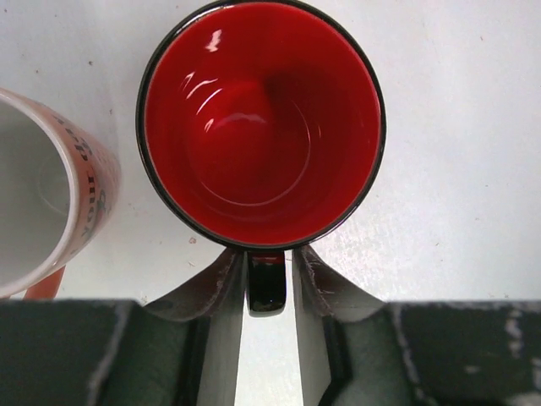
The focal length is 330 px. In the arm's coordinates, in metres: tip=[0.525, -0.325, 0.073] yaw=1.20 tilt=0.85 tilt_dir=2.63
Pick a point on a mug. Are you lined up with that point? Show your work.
Mug: pixel (262, 110)
Going straight down, the gripper lands at: (269, 244)
Error right in the picture ≈ 0.001 m
Error up in the picture ≈ 0.065 m
Picture right, in the arm's axes = (cos(yaw), sin(yaw)) = (cos(1.20), sin(1.20)) = (0.362, 0.932)
Picture up, in the arm's axes = (-sin(yaw), cos(yaw)) = (-0.932, 0.362)
Move = error right * picture right + error up * picture up = 0.001 * (0.362, 0.932) + 0.065 * (-0.932, 0.362) = (-0.060, 0.024) m
New position = tip + move = (0.525, -0.325) + (-0.060, 0.024) = (0.465, -0.301) m
Length of the move = sqrt((-0.060)^2 + 0.024^2) = 0.065 m
Lined up (within 0.02 m)? 0.065 >= 0.02, so no
